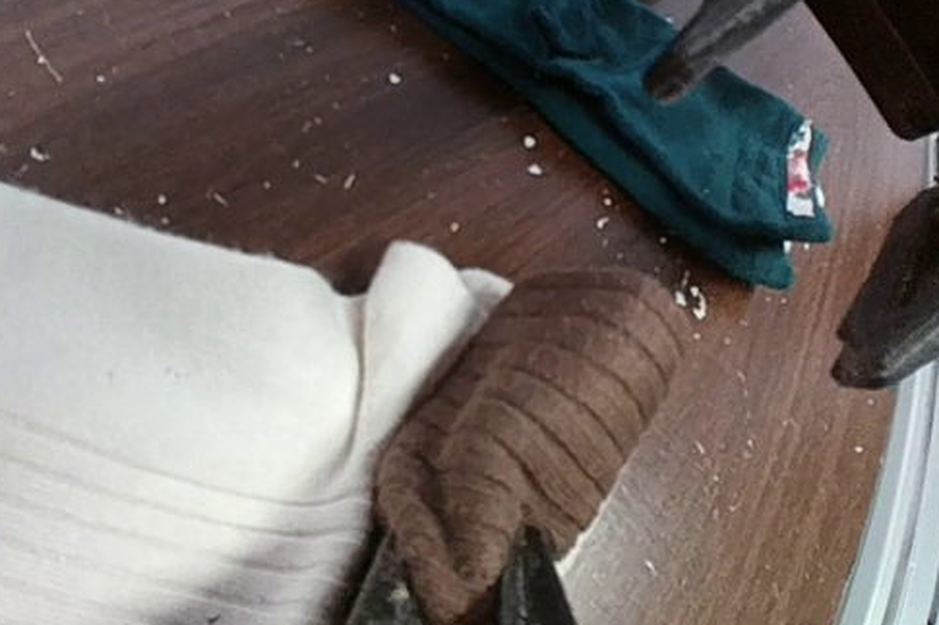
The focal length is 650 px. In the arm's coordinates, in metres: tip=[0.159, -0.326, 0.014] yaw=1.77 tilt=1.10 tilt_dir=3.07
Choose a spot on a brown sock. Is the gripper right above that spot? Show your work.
Brown sock: pixel (521, 438)
Where the gripper would land: (460, 556)
Error right in the picture: about 0.000 m
Error up in the picture: about 0.015 m
Picture right, in the arm's axes = (cos(yaw), sin(yaw)) = (cos(1.77), sin(1.77)) = (-0.198, 0.980)
Picture up, in the arm's axes = (-sin(yaw), cos(yaw)) = (-0.980, -0.198)
Move = error right * picture right + error up * picture up = 0.000 * (-0.198, 0.980) + 0.015 * (-0.980, -0.198) = (-0.015, -0.003) m
Target = tip + move = (0.159, -0.326) + (-0.015, -0.003) = (0.144, -0.329) m
Distance to move = sqrt((-0.015)^2 + (-0.003)^2) = 0.015 m
Lined up (within 0.02 m)? 0.015 < 0.02, so yes
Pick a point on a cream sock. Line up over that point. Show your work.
Cream sock: pixel (103, 428)
Where the gripper would land: (460, 556)
Error right in the picture: about -0.057 m
Error up in the picture: about 0.012 m
Picture right, in the arm's axes = (cos(yaw), sin(yaw)) = (cos(1.77), sin(1.77)) = (-0.198, 0.980)
Picture up, in the arm's axes = (-sin(yaw), cos(yaw)) = (-0.980, -0.198)
Move = error right * picture right + error up * picture up = -0.057 * (-0.198, 0.980) + 0.012 * (-0.980, -0.198) = (0.000, -0.058) m
Target = tip + move = (0.159, -0.326) + (0.000, -0.058) = (0.159, -0.384) m
Distance to move = sqrt(0.000^2 + (-0.058)^2) = 0.058 m
Already lined up (within 0.02 m)? 0.058 >= 0.02, so no
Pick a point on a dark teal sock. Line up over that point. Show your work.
Dark teal sock: pixel (564, 35)
Where the gripper would land: (460, 556)
Error right in the picture: about 0.038 m
Error up in the picture: about 0.147 m
Picture right, in the arm's axes = (cos(yaw), sin(yaw)) = (cos(1.77), sin(1.77)) = (-0.198, 0.980)
Picture up, in the arm's axes = (-sin(yaw), cos(yaw)) = (-0.980, -0.198)
Move = error right * picture right + error up * picture up = 0.038 * (-0.198, 0.980) + 0.147 * (-0.980, -0.198) = (-0.152, 0.008) m
Target = tip + move = (0.159, -0.326) + (-0.152, 0.008) = (0.007, -0.318) m
Distance to move = sqrt((-0.152)^2 + 0.008^2) = 0.152 m
Already lined up (within 0.02 m)? 0.152 >= 0.02, so no
